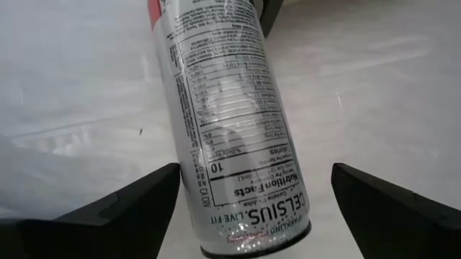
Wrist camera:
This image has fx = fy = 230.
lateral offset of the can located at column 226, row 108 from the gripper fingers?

Close to 1.2 cm to the left.

